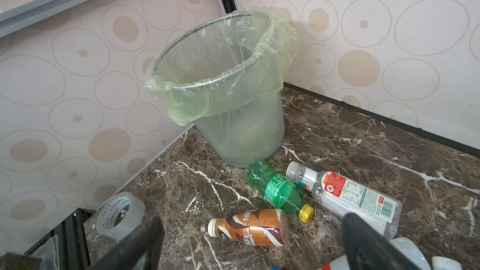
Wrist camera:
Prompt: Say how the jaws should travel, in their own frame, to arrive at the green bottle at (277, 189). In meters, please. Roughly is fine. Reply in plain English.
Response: In the end effector's own frame, reaching the green bottle at (277, 189) takes a move of 0.05 meters to the right, 0.20 meters down and 0.22 meters forward.

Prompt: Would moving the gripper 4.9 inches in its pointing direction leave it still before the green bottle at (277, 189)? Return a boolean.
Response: True

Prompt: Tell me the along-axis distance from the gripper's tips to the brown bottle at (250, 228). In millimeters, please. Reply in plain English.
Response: Only counting the approach direction, the brown bottle at (250, 228) is forward of the fingertip plane by 161 millimeters.

